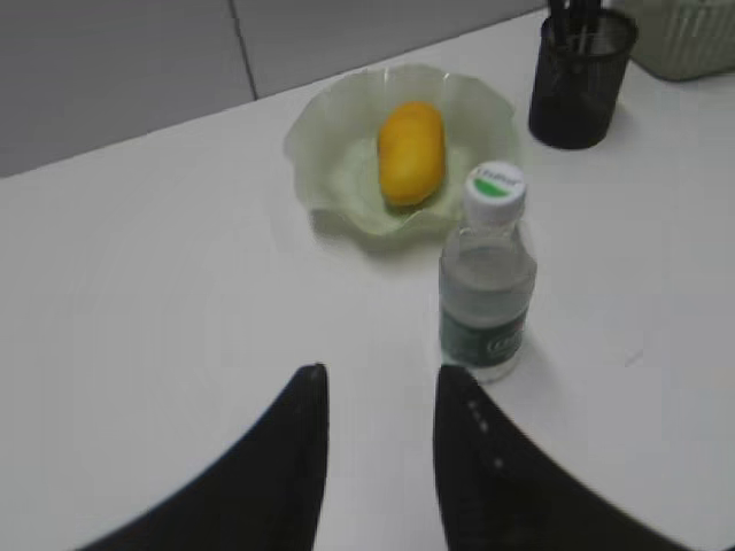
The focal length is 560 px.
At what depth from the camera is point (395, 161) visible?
497 mm

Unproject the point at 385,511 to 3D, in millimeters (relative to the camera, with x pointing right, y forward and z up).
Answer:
(11, 357, -161)

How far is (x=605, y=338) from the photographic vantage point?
1.372ft

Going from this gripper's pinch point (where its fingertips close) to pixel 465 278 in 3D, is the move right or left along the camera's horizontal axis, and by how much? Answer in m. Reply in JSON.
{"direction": "right", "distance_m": 0.054}

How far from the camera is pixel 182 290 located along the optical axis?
487 mm

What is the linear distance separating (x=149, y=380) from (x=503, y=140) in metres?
0.35

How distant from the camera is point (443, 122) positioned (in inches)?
22.08

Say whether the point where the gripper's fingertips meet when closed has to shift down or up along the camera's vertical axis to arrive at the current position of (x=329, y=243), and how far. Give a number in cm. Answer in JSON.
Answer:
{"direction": "up", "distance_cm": 4.2}

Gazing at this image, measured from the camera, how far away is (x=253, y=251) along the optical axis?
19.98 inches

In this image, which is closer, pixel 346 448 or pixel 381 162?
pixel 346 448

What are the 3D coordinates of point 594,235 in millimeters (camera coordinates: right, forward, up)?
(191, 479, 16)

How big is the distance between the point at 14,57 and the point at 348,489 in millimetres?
492

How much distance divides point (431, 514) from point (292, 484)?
307 millimetres

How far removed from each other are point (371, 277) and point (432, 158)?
0.12 m

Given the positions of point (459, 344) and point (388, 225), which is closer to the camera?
point (459, 344)

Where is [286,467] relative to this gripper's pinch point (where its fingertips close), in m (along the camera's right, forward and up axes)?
(-0.014, -0.041, 0.002)

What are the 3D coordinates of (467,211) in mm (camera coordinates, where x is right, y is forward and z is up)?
(53, 299, 23)

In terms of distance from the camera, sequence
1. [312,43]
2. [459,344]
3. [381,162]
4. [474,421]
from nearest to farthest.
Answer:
1. [474,421]
2. [459,344]
3. [381,162]
4. [312,43]

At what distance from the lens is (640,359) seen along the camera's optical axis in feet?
1.33

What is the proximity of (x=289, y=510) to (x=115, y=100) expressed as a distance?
0.61 metres

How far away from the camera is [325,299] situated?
46.5cm

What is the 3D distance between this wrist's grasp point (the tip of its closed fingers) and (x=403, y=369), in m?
0.30

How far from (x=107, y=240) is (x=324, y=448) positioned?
1.606ft

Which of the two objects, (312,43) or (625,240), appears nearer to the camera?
(625,240)

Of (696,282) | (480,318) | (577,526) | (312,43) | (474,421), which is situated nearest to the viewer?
(577,526)

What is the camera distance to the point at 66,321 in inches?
18.86

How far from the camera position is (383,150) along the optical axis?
1.695 feet
